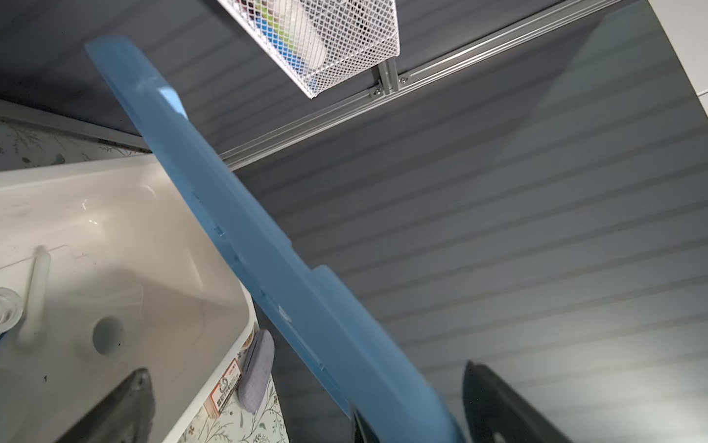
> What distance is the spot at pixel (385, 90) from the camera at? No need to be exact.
710 mm.
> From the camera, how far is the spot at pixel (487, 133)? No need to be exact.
713 mm.
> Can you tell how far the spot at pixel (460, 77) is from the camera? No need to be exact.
720 mm.
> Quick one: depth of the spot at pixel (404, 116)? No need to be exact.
746 mm.
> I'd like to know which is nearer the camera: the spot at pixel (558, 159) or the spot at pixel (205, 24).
The spot at pixel (205, 24).
